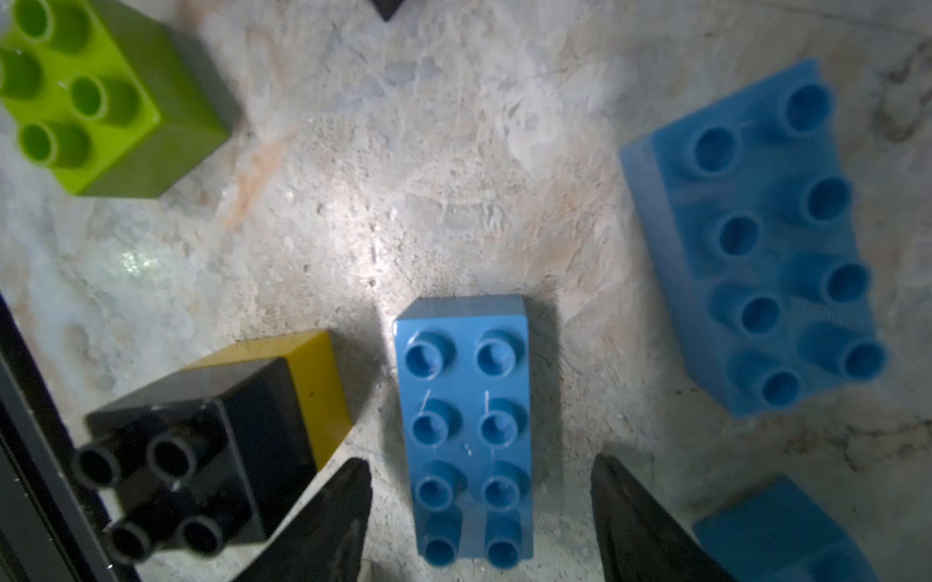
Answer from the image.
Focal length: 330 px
Prompt: If the arms must not cross, with one working from the image's left and the other from its right, which object goes to the left arm, the square blue brick at x=461, y=338 or the long blue brick at x=774, y=538?
Response: the square blue brick

Prompt: For a grab at the centre of this view, which way should the robot correct to get the long blue brick at x=774, y=538, right or left?
Response: right

